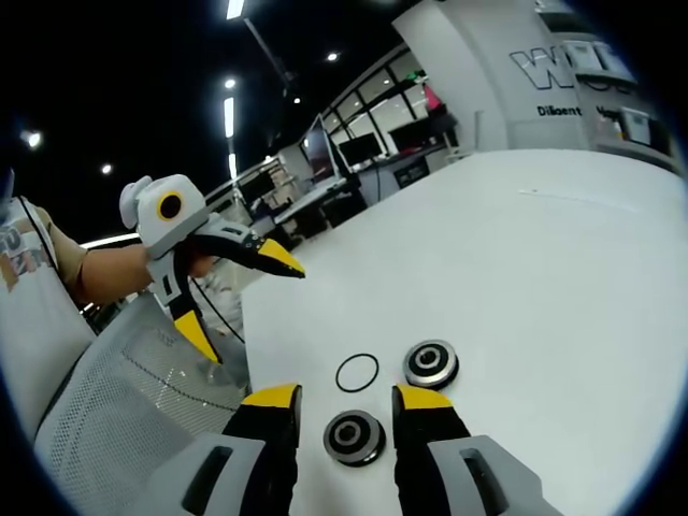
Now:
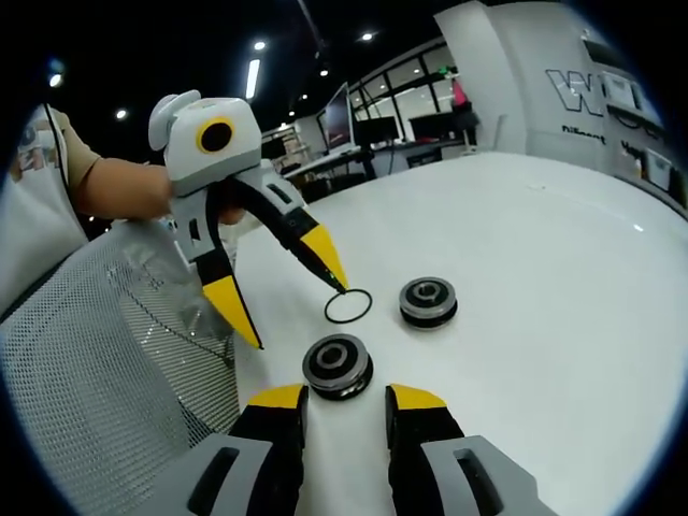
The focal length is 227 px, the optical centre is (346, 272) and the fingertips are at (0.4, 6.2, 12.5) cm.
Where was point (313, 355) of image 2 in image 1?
[331, 432]
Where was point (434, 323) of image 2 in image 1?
[438, 387]
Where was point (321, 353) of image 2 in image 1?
[338, 430]
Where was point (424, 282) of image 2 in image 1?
[424, 347]
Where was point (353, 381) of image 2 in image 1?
[368, 453]
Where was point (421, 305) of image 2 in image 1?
[425, 374]
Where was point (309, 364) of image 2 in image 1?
[328, 440]
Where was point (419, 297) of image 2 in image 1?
[422, 366]
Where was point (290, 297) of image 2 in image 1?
[301, 357]
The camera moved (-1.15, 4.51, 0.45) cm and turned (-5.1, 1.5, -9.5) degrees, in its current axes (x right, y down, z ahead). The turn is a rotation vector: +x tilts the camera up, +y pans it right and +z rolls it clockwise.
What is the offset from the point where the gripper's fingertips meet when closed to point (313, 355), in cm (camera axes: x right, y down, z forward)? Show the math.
Same point in image 1: (331, 432)
Lens distortion: too large to triangulate
Depth ~ 13.8 cm
Right of the camera ~ -2.1 cm
Down from the camera ~ 5.3 cm
From the fingertips = (right, down, depth) - fingertips = (-2.1, 5.3, 13.8) - (0.4, 6.2, 12.5) = (-2.5, -0.9, 1.3) cm
Is that point where the fingertips would close? maybe
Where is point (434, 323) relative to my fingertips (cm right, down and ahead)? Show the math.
Same point in image 1: (438, 387)
Lens distortion: too large to triangulate
Depth ~ 14.3 cm
Right of the camera ~ 6.0 cm
Down from the camera ~ 3.4 cm
From the fingertips = (right, down, depth) - fingertips = (6.0, 3.4, 14.3) - (0.4, 6.2, 12.5) = (5.6, -2.8, 1.8) cm
Is that point where the fingertips would close? no
